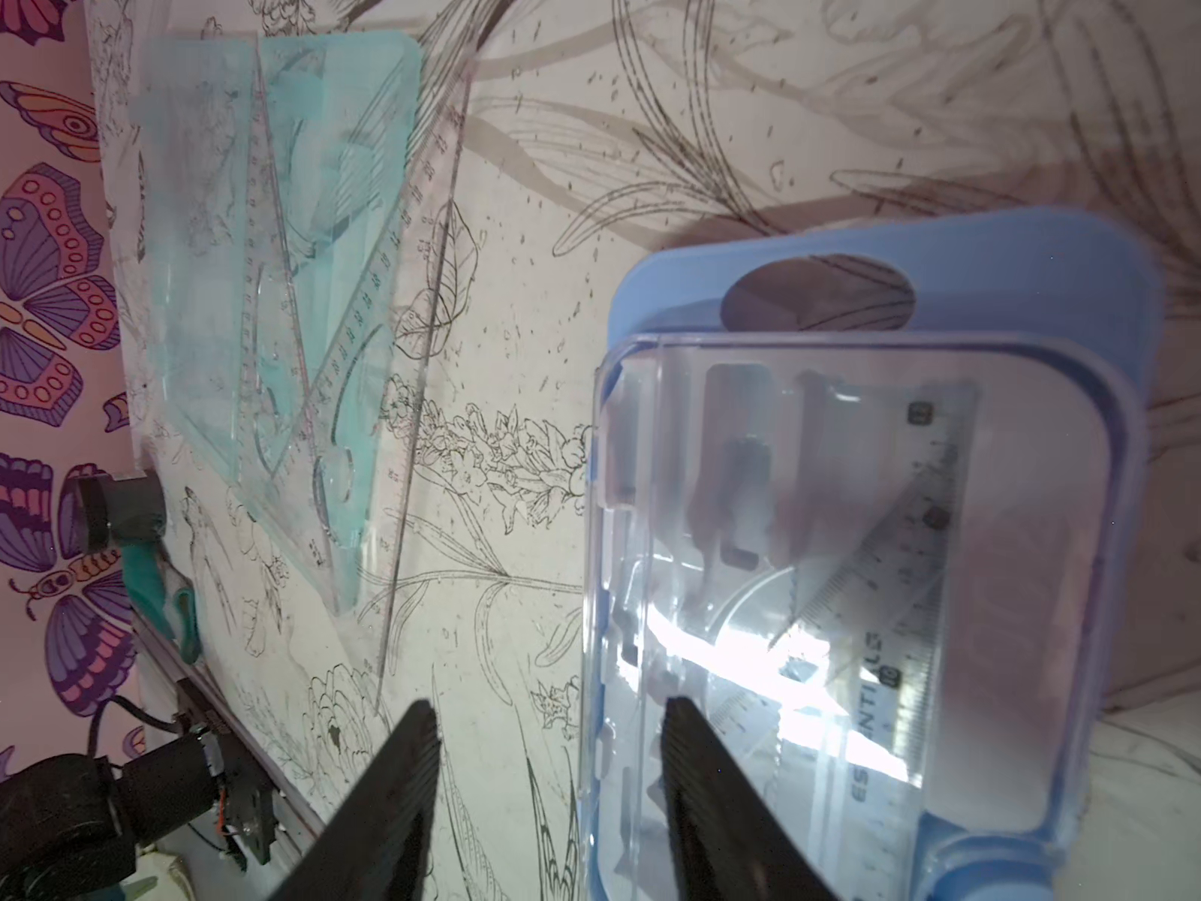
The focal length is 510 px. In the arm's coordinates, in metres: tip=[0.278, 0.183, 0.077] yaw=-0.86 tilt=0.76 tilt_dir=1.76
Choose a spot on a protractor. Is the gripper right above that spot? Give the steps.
Protractor: at (753, 601)
Spot straight below the gripper: (676, 627)
Gap right in the picture ≈ 0.019 m
Gap up in the picture ≈ 0.011 m
Picture right, in the arm's axes = (cos(yaw), sin(yaw)) = (cos(-0.86), sin(-0.86)) = (0.652, -0.758)
Picture up, in the arm's axes = (-sin(yaw), cos(yaw)) = (0.758, 0.652)
Move = gap right × picture right + gap up × picture up = 0.019 × (0.652, -0.758) + 0.011 × (0.758, 0.652) = (0.021, -0.007) m
Goal = tip + move = (0.278, 0.183) + (0.021, -0.007) = (0.299, 0.176) m
Distance to move = √(0.021² + (-0.007)²) = 0.022 m
Lined up (within 0.02 m)? 0.022 ≥ 0.02, so no
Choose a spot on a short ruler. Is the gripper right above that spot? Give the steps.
Short ruler: at (923, 663)
Spot straight below the gripper: (676, 627)
Gap right in the picture ≈ 0.053 m
Gap up in the picture ≈ 0.008 m, after correcting for the viewing angle (in raw pixels, the point is below the landing spot)
Picture right, in the arm's axes = (cos(yaw), sin(yaw)) = (cos(-0.86), sin(-0.86)) = (0.652, -0.758)
Picture up, in the arm's axes = (-sin(yaw), cos(yaw)) = (0.758, 0.652)
Move = gap right × picture right + gap up × picture up = 0.053 × (0.652, -0.758) + 0.008 × (0.758, 0.652) = (0.041, -0.035) m
Goal = tip + move = (0.278, 0.183) + (0.041, -0.035) = (0.319, 0.148) m
Distance to move = √(0.041² + (-0.035)²) = 0.054 m
Lined up (within 0.02 m)? 0.054 ≥ 0.02, so no
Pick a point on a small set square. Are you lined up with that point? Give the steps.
Small set square: at (877, 546)
Spot straight below the gripper: (676, 627)
Gap right in the picture ≈ 0.043 m
Gap up in the picture ≈ 0.029 m
Picture right, in the arm's axes = (cos(yaw), sin(yaw)) = (cos(-0.86), sin(-0.86)) = (0.652, -0.758)
Picture up, in the arm's axes = (-sin(yaw), cos(yaw)) = (0.758, 0.652)
Move = gap right × picture right + gap up × picture up = 0.043 × (0.652, -0.758) + 0.029 × (0.758, 0.652) = (0.050, -0.014) m
Goal = tip + move = (0.278, 0.183) + (0.050, -0.014) = (0.328, 0.169) m
Distance to move = √(0.050² + (-0.014)²) = 0.052 m
Lined up (within 0.02 m)? 0.052 ≥ 0.02, so no
